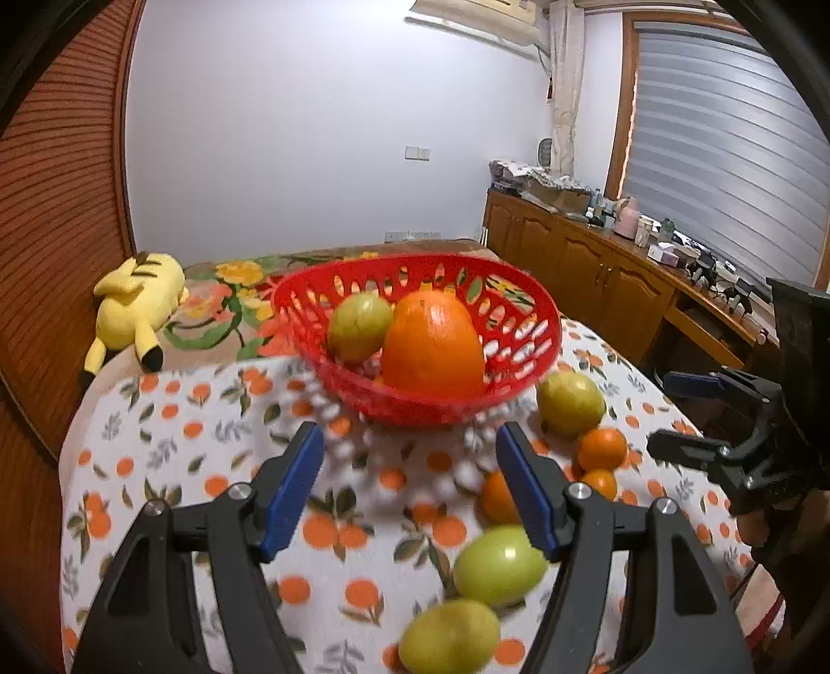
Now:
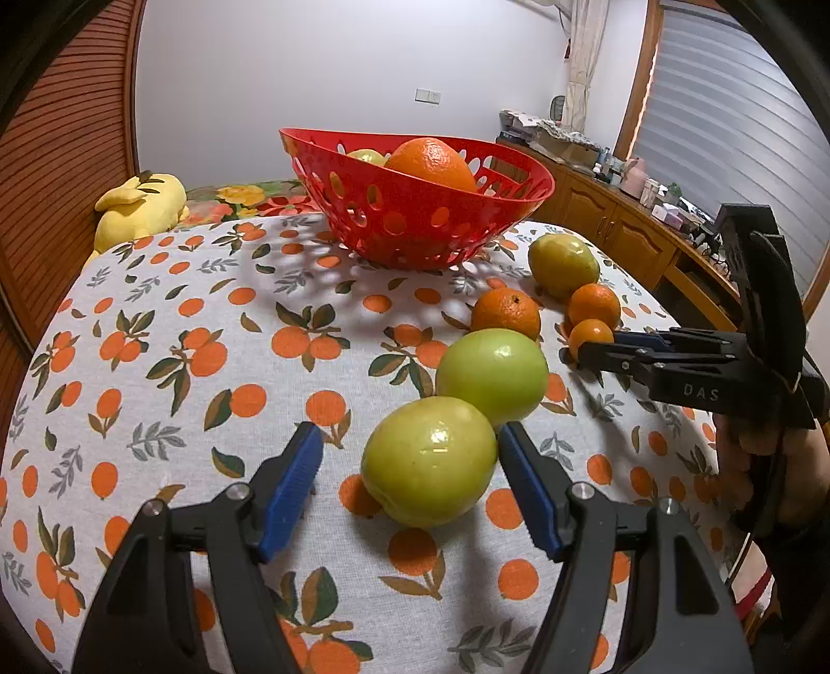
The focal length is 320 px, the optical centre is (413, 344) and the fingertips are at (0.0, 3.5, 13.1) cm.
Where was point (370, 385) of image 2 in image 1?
[396, 570]
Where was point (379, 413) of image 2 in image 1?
[407, 598]
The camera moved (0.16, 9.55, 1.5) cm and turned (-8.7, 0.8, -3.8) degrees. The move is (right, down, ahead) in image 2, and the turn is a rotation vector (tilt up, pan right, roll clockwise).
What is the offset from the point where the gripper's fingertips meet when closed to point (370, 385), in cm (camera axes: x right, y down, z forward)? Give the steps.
In image 1: (396, 570)
Lens distortion: too large to triangulate
Estimated depth ≈ 17.4 cm
Right of the camera = (x - centre x) × depth / focal length = (370 - 413) × 17.4 / 320 = -2.3 cm
Down from the camera = (y - centre y) × depth / focal length = (385 - 344) × 17.4 / 320 = 2.2 cm
Offset = (right, down, depth) - fingertips = (-2.3, 2.2, 17.4) - (0.0, 3.5, 13.1) = (-2.3, -1.3, 4.3) cm
Between the fingers? no
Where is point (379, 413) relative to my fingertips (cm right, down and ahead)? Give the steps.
In image 1: (407, 598)
Lens distortion: too large to triangulate
Estimated depth ≈ 16.1 cm
Right of the camera = (x - centre x) × depth / focal length = (379 - 413) × 16.1 / 320 = -1.7 cm
Down from the camera = (y - centre y) × depth / focal length = (413 - 344) × 16.1 / 320 = 3.5 cm
Offset = (right, down, depth) - fingertips = (-1.7, 3.5, 16.1) - (0.0, 3.5, 13.1) = (-1.7, 0.0, 3.0) cm
Between the fingers? no
